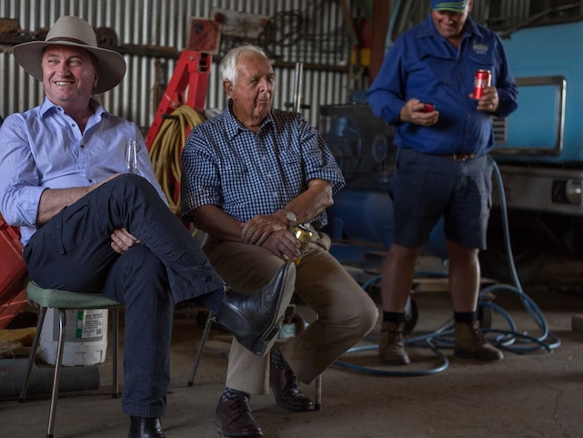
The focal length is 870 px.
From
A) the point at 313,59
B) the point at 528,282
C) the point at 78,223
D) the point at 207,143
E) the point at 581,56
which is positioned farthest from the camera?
the point at 313,59

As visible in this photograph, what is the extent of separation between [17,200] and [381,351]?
1.90 m

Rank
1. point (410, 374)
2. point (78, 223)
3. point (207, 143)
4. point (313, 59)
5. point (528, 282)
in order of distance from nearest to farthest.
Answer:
point (78, 223) < point (207, 143) < point (410, 374) < point (528, 282) < point (313, 59)

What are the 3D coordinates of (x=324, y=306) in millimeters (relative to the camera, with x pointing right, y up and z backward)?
(108, -290, -2890)

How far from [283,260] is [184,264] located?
0.54 meters

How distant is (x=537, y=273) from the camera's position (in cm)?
634

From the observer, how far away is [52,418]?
2.63 metres

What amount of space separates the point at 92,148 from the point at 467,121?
172 cm

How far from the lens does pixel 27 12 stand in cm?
702

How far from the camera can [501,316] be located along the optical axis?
525cm

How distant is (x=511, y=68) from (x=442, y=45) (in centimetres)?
147

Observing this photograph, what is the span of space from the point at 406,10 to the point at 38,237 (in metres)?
3.96

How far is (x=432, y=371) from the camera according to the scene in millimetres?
3723

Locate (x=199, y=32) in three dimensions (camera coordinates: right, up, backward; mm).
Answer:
(-810, 1642, -7676)

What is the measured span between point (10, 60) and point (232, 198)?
15.3 ft

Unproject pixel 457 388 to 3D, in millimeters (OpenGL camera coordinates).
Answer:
(671, -683, -3530)

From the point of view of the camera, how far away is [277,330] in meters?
2.50

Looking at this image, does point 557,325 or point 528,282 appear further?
point 528,282

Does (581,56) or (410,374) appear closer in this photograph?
(410,374)

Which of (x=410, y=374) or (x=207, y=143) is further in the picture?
(x=410, y=374)

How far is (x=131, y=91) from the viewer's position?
24.6 ft

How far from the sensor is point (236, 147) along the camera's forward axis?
3.03 metres

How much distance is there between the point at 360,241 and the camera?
17.8ft
